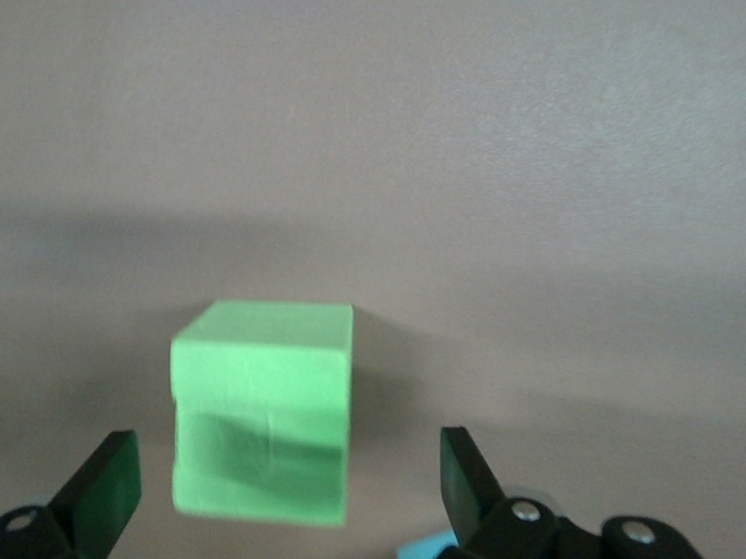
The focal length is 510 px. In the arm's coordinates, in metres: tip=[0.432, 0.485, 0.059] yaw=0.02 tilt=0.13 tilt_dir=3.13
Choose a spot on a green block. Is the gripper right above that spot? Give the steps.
Green block: pixel (261, 368)
Spot straight below the gripper: (292, 433)
Error right in the picture ≈ -0.010 m
Error up in the picture ≈ 0.020 m
Picture right, in the arm's axes = (cos(yaw), sin(yaw)) = (cos(0.02), sin(0.02)) = (1.000, 0.020)
Picture up, in the arm's axes = (-sin(yaw), cos(yaw)) = (-0.020, 1.000)
Move = error right * picture right + error up * picture up = -0.010 * (1.000, 0.020) + 0.020 * (-0.020, 1.000) = (-0.010, 0.020) m
Target = tip + move = (0.432, 0.485) + (-0.010, 0.020) = (0.422, 0.505) m
Distance to move = sqrt((-0.010)^2 + 0.020^2) = 0.022 m
Lined up (within 0.02 m)? 0.022 >= 0.02, so no
